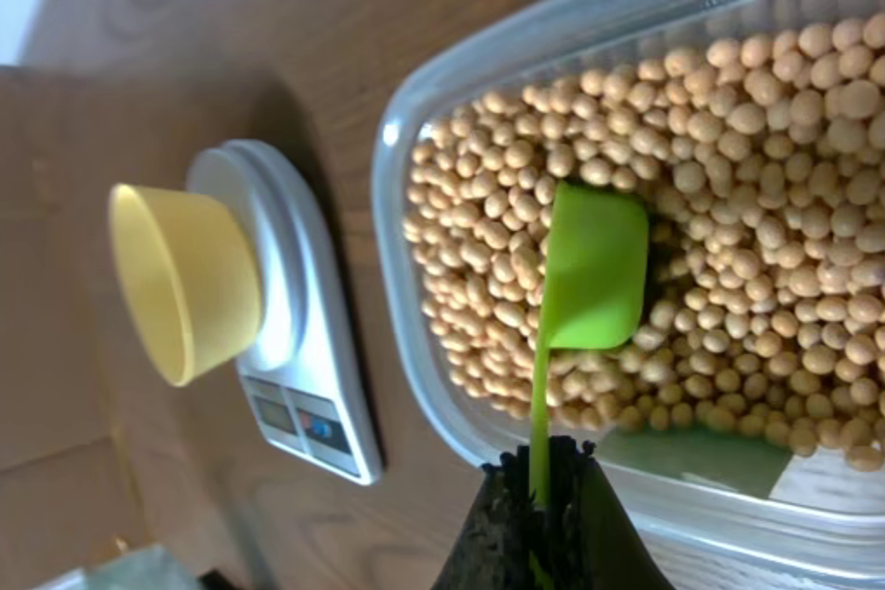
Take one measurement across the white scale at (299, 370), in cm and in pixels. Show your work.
True span ≈ 21.7 cm
Opposite edges: (239, 140), (328, 468)
Span in pixels = √((328 - 239)² + (468 - 140)²) = 340 px
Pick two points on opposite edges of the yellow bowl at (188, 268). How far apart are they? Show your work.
True span ≈ 10.1 cm
Opposite edges: (154, 189), (223, 361)
Span in pixels = √((223 - 154)² + (361 - 189)²) = 185 px
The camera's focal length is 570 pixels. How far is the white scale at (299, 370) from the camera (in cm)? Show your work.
Depth = focal length · true span / span in pixels = 570 · 21.7 / 340 = 36.4 cm
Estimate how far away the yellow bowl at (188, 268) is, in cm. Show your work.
Depth = focal length · true span / span in pixels = 570 · 10.1 / 185 = 31.1 cm
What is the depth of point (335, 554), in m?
0.45
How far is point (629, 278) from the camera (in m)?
0.14
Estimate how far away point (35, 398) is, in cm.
89.1
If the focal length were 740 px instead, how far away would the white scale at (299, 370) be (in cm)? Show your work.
Depth = focal length · true span / span in pixels = 740 · 21.7 / 340 = 47.2 cm
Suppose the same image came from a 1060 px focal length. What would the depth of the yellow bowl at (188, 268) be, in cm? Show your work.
Depth = focal length · true span / span in pixels = 1060 · 10.1 / 185 = 57.9 cm
